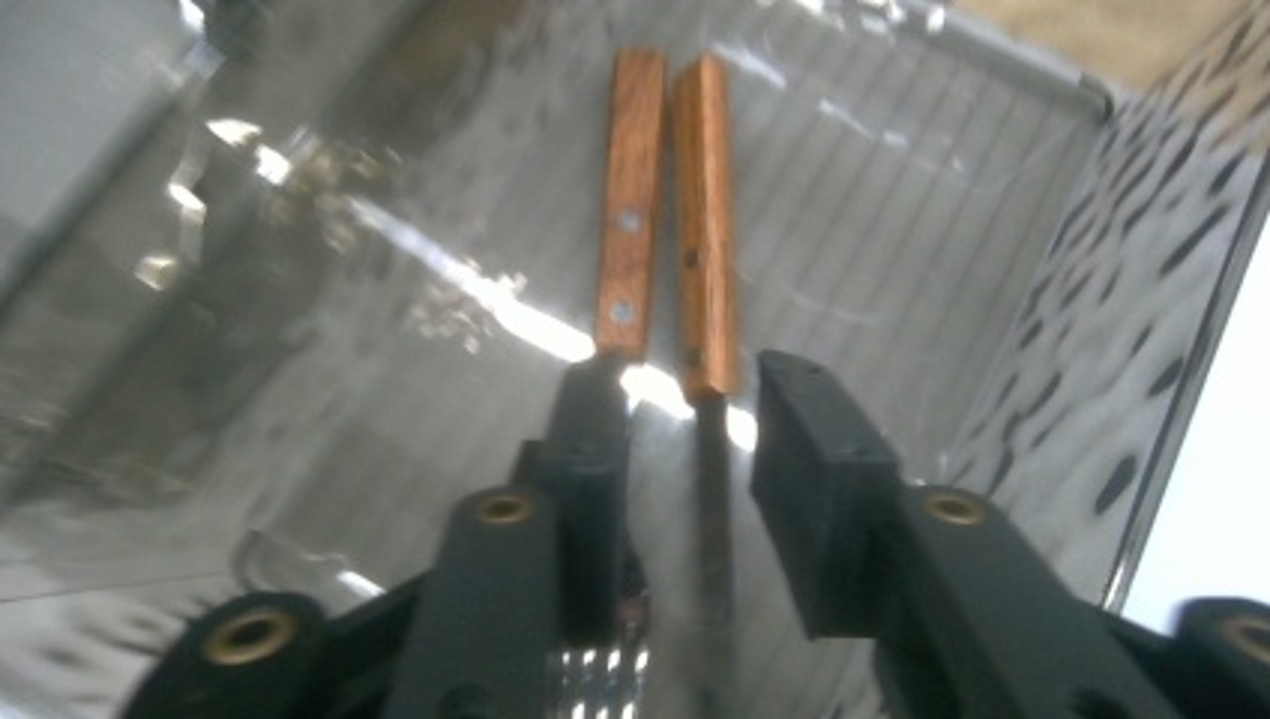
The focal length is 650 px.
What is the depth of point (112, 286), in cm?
18.7
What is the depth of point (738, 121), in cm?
20.4
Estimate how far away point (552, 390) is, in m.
0.18
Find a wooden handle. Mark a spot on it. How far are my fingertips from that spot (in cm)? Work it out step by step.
Where the fingertips would meet: at (685, 397), depth: about 11.2 cm
Wooden handle: at (636, 124), depth: about 18.5 cm
Ahead = object depth - fingertip depth = 18.5 - 11.2 = 7.3 cm
Right of the fingertips: about -0.8 cm
Down from the fingertips: about -7.3 cm
Distance = sqrt(ahead^2 + right^2 + down^2) = sqrt(7.3^2 + (-0.8)^2 + (-7.3)^2) = 10.4 cm
